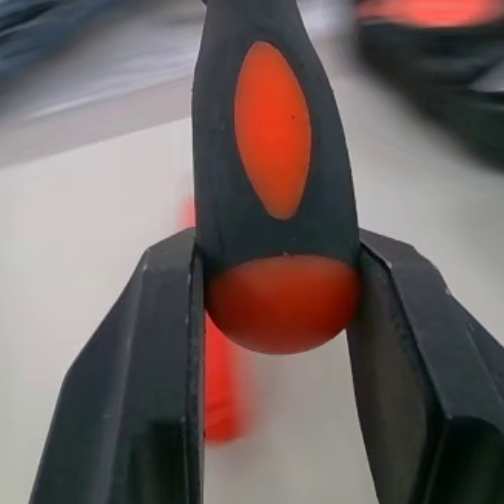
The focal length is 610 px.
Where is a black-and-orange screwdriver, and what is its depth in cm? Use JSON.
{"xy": [275, 201], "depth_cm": 8.2}
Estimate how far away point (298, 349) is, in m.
0.084
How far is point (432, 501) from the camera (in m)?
0.063
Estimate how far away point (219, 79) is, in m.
0.090
